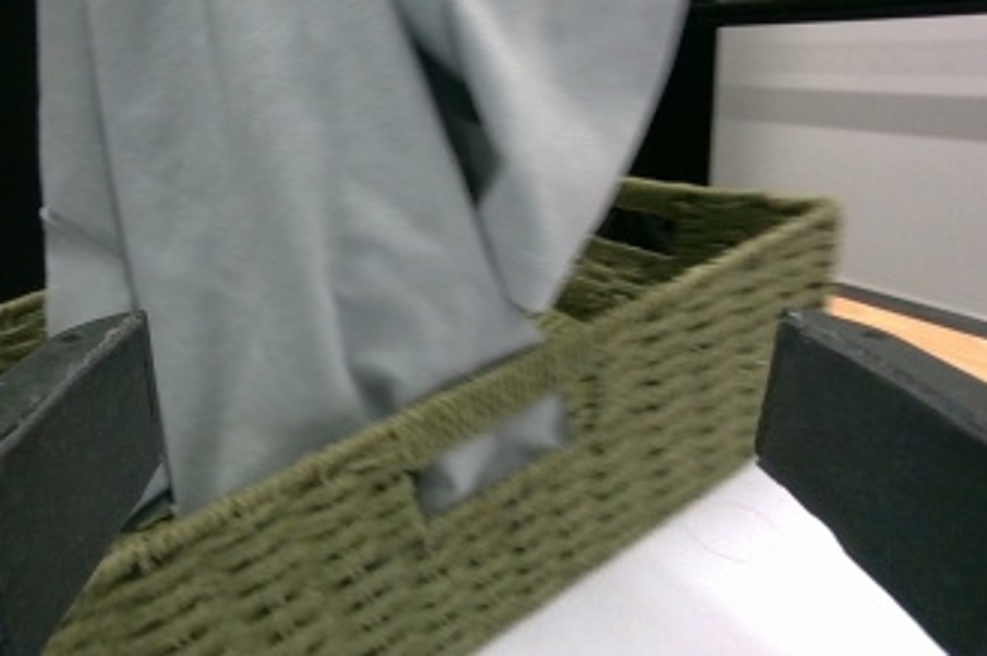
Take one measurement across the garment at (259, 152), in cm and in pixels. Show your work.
Physical size ≈ 13.9 cm
Endpoints: (46, 259), (420, 72)
Size in pixels = √((420 - 46)² + (259 - 72)²) = 418 px
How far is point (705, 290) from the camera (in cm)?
26.1
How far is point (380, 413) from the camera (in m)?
0.216
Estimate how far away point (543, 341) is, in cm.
23.1
